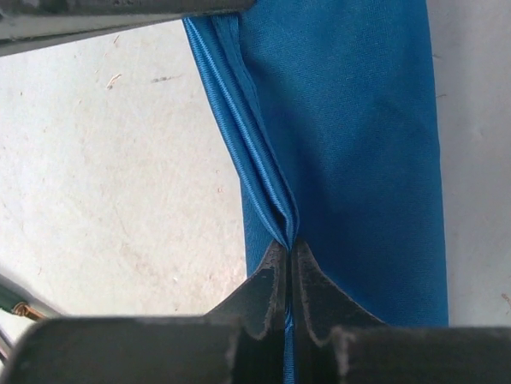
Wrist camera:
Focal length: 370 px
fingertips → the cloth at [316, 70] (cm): 6.9
